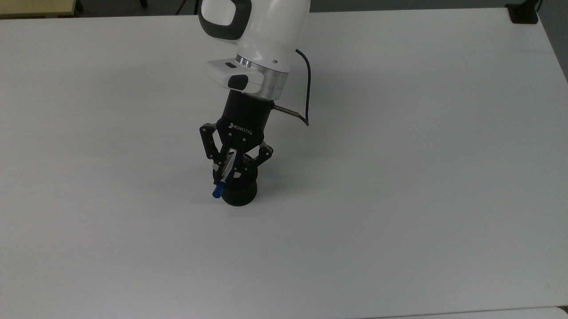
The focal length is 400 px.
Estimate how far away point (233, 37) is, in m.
0.61
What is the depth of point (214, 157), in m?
0.69
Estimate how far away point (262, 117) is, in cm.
64.0
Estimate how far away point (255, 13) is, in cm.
58.3
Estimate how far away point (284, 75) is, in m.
0.62
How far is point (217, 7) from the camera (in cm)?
60.2
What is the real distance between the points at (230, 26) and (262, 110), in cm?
13.5
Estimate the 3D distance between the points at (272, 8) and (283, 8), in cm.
1.5
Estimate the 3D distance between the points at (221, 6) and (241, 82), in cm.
12.0
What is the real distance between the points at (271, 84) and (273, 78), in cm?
0.9
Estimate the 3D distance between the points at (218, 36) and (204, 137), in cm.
16.7
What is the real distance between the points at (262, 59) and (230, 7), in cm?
9.1
